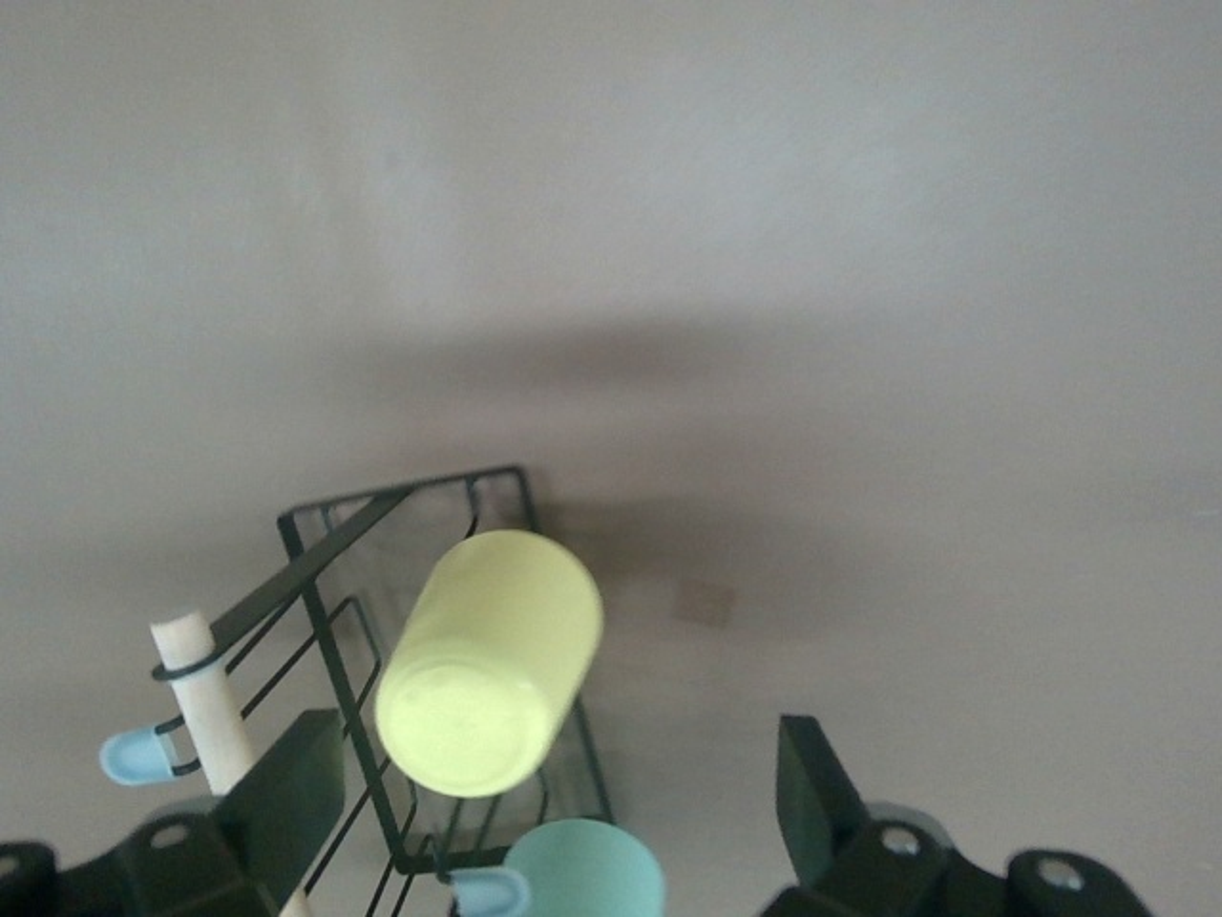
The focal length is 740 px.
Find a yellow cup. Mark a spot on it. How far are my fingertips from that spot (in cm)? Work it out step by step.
Where the fingertips would meet: at (567, 730), depth ≈ 16.4 cm
Yellow cup: at (487, 660), depth ≈ 22.7 cm
Ahead = object depth − fingertip depth = 22.7 − 16.4 = 6.3 cm
Right of the fingertips ≈ -2.8 cm
Down from the fingertips ≈ 0.1 cm
Distance = √(ahead² + right² + down²) = √(6.3² + (-2.8)² + 0.1²) = 6.9 cm
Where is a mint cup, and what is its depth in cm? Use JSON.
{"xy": [583, 870], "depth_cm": 34.2}
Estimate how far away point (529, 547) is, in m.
0.283
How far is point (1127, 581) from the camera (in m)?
0.354
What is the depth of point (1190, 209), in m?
0.310
